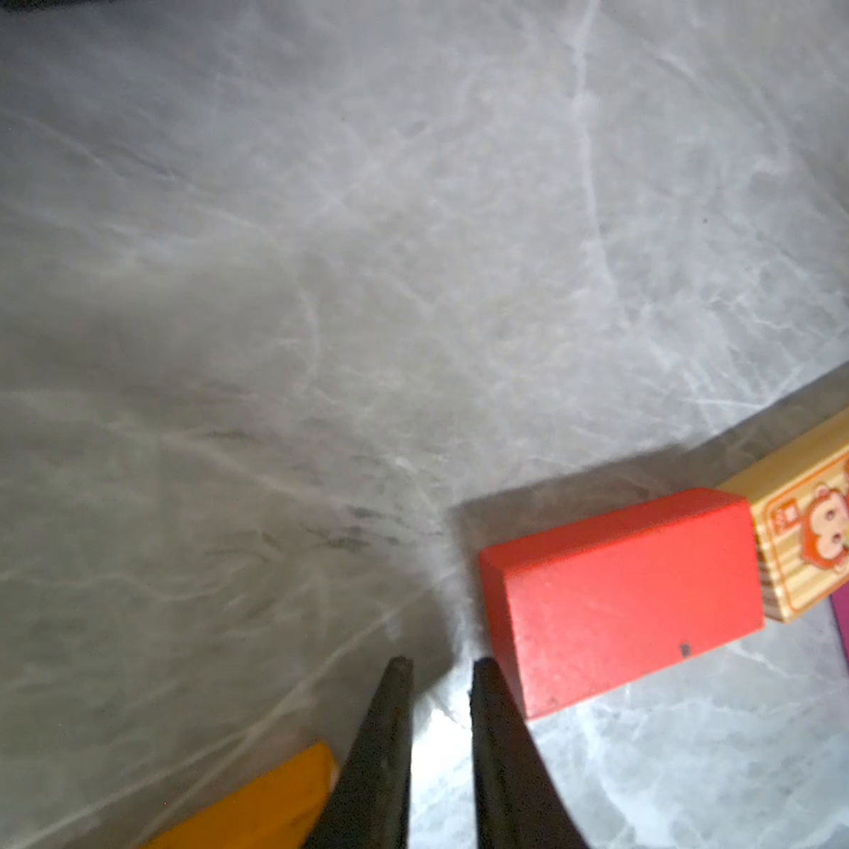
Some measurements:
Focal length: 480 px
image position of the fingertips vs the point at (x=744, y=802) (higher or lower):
Higher
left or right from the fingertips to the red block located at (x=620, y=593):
Right
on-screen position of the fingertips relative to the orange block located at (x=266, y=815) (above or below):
Above
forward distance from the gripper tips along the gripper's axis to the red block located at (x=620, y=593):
1 cm
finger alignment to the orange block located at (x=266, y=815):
3 cm left, 1 cm down
